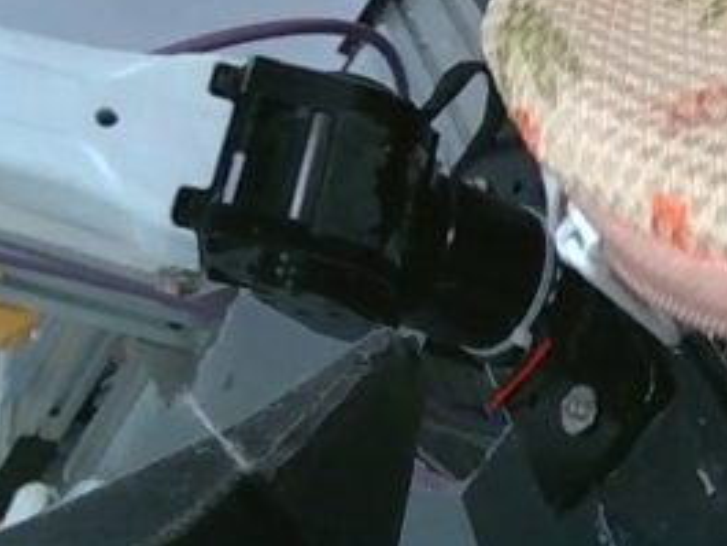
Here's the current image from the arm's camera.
dist the spot at (330,237) to the spot at (700,207)? Answer in centimeters. Answer in JSON. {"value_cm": 30.1}
Guess how far the spot at (330,237) is from the lens. Answer in centimeters. Answer in JSON. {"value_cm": 41.2}
I'd like the distance from the camera to the spot at (399,69). Answer in centimeters. Answer in JSON. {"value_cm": 65.6}
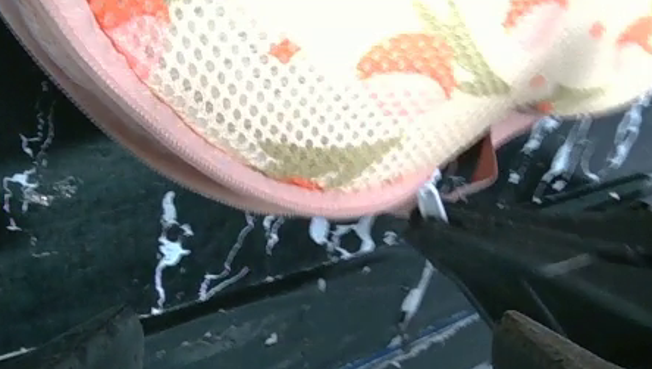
dist the spot at (532,49) to the spot at (201,152)? Answer in centimeters. Answer in JSON. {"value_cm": 10.3}
Guess how far the spot at (574,274) is from the lens. Answer in centimeters. Answer in JSON. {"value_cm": 18.0}
I'd like the distance from the camera to the spot at (201,152). Answer in centimeters. Answer in JSON. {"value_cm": 12.8}
